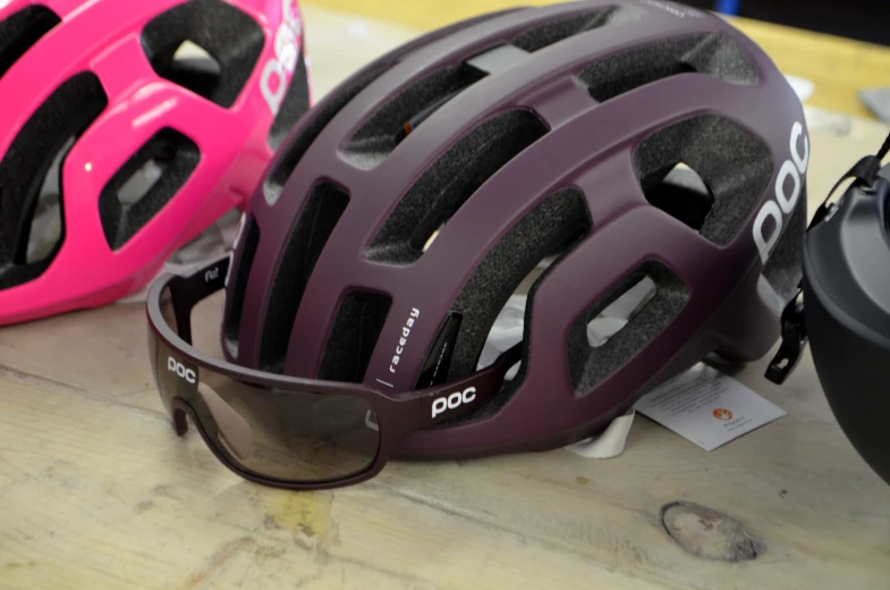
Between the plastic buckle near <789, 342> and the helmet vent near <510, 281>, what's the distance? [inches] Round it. Estimated: 5in.
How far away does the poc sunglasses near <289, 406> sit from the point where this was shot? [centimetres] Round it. Around 69cm.
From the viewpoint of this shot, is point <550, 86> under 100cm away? yep
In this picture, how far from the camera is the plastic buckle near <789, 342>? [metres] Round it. About 0.70m from the camera.
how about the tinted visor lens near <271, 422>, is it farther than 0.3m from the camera yep
